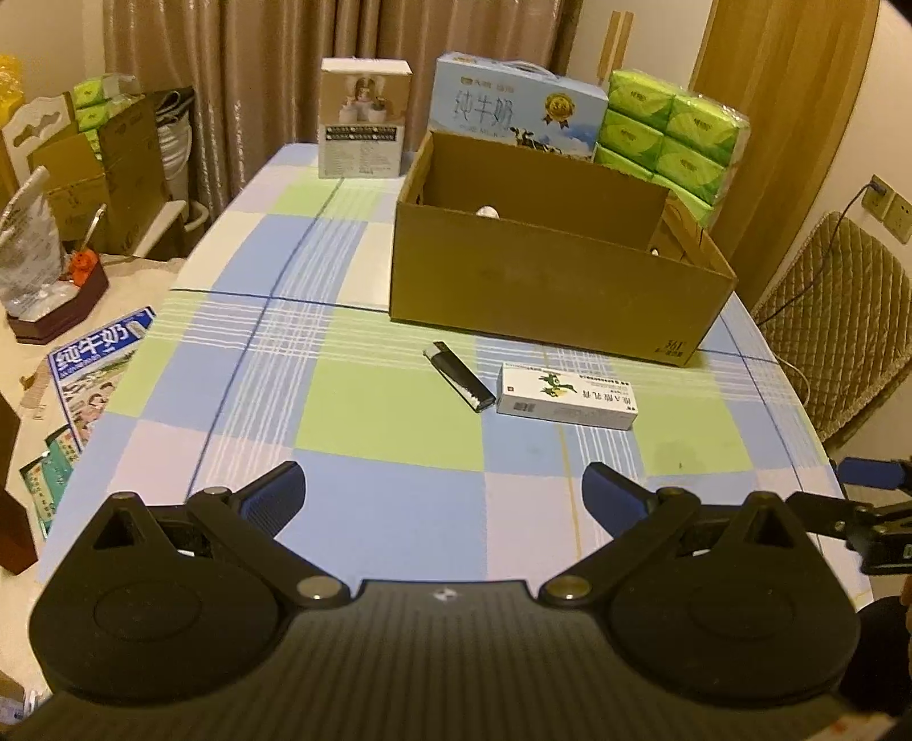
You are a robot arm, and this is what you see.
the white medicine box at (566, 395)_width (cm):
4.5
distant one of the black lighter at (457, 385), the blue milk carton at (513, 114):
blue milk carton
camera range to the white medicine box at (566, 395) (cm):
35.2
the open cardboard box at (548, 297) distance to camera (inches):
15.1
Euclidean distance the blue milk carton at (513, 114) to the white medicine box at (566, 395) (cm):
47.6
